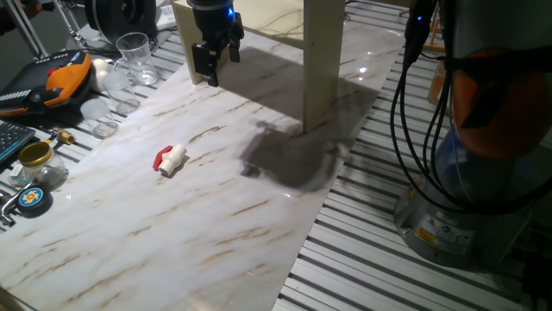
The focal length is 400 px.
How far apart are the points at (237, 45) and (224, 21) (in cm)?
11.3
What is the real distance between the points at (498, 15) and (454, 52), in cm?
6.6
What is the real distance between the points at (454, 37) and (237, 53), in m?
0.47
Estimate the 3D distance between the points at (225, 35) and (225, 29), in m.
0.05
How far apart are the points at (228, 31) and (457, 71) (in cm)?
44.3
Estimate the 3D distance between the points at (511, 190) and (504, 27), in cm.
31.5
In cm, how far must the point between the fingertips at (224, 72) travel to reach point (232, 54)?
4.5
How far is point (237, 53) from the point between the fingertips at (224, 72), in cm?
4.9
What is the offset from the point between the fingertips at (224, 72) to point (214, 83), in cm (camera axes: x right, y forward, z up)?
-1.6, -3.8, -3.1
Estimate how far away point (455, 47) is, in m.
0.50
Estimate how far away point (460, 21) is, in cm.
48.5
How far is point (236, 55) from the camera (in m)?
0.85
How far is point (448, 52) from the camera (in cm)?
51.6
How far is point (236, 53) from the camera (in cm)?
84.6
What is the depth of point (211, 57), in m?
0.77
